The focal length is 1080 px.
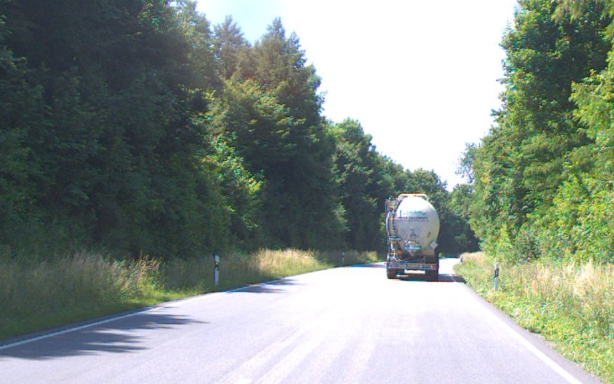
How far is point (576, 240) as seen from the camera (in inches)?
1466

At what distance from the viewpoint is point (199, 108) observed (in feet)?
162

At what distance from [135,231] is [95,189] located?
2987mm

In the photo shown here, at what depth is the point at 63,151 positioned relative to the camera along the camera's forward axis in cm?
3556

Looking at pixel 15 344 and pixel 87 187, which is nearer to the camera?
pixel 15 344

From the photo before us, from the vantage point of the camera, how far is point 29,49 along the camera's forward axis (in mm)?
38409

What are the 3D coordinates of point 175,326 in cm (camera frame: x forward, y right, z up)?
(1987, -235, -233)

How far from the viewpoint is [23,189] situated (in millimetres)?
30763

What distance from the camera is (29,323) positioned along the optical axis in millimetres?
19316

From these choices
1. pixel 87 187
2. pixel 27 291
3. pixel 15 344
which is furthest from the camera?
pixel 87 187

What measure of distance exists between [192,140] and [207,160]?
2.82 meters

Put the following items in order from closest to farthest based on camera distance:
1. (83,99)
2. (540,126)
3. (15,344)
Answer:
(15,344) < (83,99) < (540,126)

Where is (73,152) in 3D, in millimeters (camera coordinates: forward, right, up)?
(37979, -7868, 1244)

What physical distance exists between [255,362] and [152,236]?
32627 mm

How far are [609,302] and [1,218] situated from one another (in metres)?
18.3

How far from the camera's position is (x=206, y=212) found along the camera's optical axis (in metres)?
53.4

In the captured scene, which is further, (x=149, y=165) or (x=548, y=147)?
(x=548, y=147)

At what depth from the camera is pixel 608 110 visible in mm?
32120

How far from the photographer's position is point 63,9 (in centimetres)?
3679

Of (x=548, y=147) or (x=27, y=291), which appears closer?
(x=27, y=291)

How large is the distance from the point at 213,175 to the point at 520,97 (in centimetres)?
1939

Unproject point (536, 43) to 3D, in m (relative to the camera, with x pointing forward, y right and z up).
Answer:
(46.16, 9.92, 6.16)

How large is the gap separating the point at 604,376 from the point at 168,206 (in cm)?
3677
